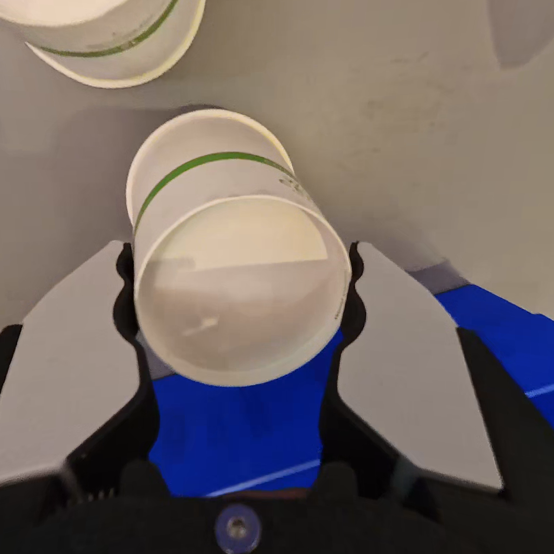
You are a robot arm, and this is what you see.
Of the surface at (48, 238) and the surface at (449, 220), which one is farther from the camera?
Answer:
The surface at (449, 220)
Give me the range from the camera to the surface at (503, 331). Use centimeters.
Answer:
23.4cm
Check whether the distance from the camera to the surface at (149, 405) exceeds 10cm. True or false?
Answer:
False
